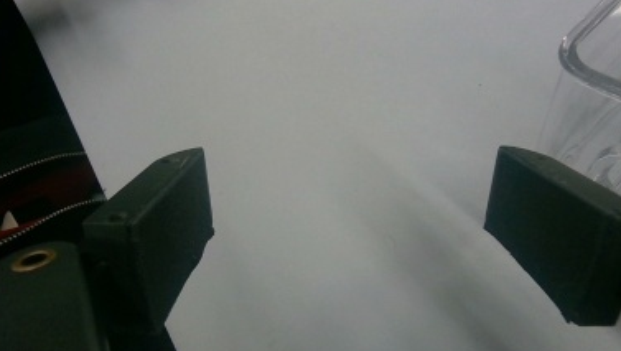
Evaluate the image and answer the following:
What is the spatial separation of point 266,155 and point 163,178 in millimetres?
112

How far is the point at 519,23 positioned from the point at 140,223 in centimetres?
19.6

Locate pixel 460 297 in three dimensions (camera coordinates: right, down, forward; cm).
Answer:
(5.6, 4.5, 13.1)

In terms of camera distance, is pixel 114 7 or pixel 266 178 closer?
pixel 266 178

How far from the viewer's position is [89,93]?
11.22 inches

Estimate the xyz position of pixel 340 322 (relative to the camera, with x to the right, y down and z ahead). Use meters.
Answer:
(0.012, 0.058, 0.142)

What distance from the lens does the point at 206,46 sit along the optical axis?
259 mm

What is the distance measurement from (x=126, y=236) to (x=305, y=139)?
13.2 cm

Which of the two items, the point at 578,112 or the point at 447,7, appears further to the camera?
the point at 447,7

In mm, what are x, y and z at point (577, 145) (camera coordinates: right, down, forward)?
(108, -12, 140)

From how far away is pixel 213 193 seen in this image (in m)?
0.196

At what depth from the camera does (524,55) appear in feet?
0.549

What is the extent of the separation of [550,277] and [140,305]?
0.277 ft

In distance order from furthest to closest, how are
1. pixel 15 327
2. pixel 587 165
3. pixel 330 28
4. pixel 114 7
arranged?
pixel 114 7, pixel 330 28, pixel 587 165, pixel 15 327

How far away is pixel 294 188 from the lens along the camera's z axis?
0.179 metres

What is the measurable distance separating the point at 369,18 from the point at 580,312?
0.193 m

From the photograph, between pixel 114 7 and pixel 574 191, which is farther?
pixel 114 7

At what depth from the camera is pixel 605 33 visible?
15.8 centimetres

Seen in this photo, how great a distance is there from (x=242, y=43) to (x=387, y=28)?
0.100 metres

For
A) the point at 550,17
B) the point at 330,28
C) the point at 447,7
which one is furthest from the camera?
the point at 330,28

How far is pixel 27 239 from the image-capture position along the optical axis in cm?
22.6

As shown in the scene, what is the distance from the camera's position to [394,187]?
160mm

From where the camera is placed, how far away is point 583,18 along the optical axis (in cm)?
16.6
